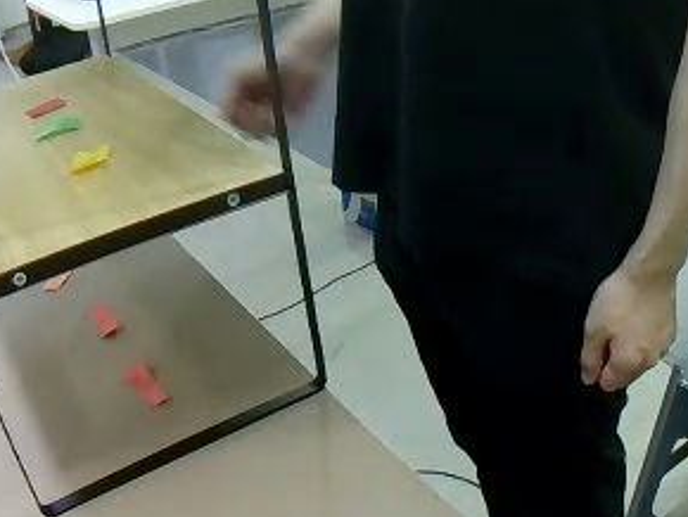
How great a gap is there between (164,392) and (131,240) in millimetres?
166

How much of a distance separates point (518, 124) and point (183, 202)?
0.300 metres

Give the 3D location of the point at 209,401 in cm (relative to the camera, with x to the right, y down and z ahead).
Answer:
(-9.6, 9.9, 59.1)

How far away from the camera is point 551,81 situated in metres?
0.637

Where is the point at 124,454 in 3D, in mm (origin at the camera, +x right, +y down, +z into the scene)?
(-149, 128, 550)

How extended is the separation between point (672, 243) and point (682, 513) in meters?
1.039

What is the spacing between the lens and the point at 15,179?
1.833 feet

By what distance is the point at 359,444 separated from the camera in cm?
53.3

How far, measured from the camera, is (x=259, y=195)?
0.511 meters

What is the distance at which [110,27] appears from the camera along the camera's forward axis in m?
1.769

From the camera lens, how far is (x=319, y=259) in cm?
251.0

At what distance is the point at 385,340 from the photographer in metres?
2.105

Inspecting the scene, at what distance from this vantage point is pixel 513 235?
715mm

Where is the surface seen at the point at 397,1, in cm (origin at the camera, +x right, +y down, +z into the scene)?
(4.2, -22.3, 71.7)

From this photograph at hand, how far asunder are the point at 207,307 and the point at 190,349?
0.062 m

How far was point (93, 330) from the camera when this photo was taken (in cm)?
69.1

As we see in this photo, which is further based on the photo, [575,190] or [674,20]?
[575,190]

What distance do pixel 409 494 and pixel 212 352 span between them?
218mm

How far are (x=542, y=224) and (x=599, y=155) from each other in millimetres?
78
